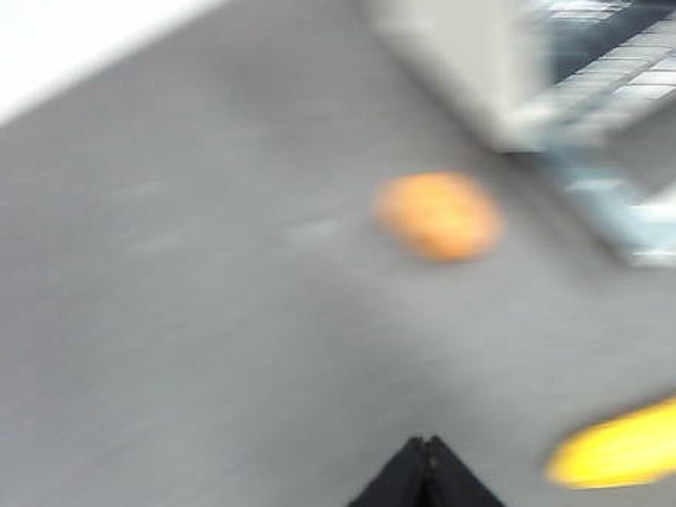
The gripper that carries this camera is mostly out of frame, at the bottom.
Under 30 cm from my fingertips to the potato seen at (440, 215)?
No.

